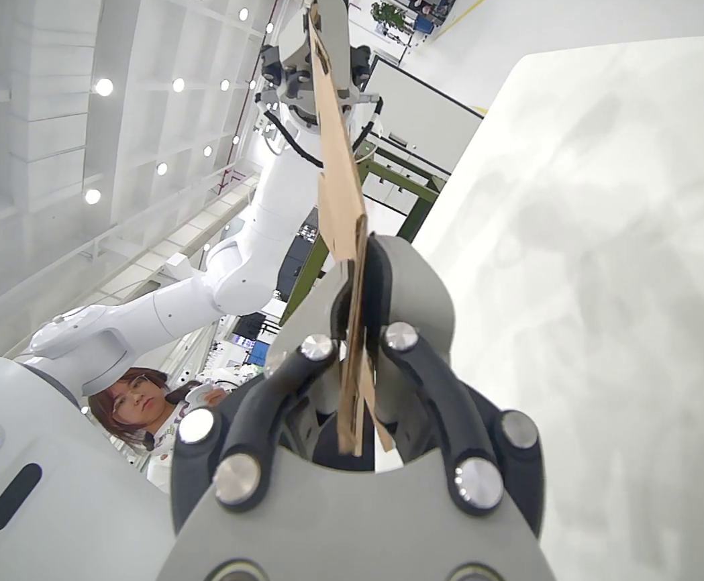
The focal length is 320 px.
Looking at this photo, what's the depth of the spot at [137, 12]? Use cm. Just the number. -> 359.2
which one is more distant the spot at [119, 369] or the spot at [588, 60] -> spot at [119, 369]
Estimate the distance that separates the spot at [454, 204] and the spot at [588, 60]. Use cm. Just the number. -> 26.5
In the actual world, the spot at [189, 205] is how far from the spot at [146, 176]? Use cm. Just the number. -> 115.6
Could you figure out which of the spot at [146, 176] and the spot at [300, 433] is farther away? -> spot at [146, 176]
How far is the spot at [454, 204] from where the picture was taken? Use cm. Just the number. -> 52.2
distance from camera to the spot at [189, 205]? Use cm. Just the number. -> 622.4
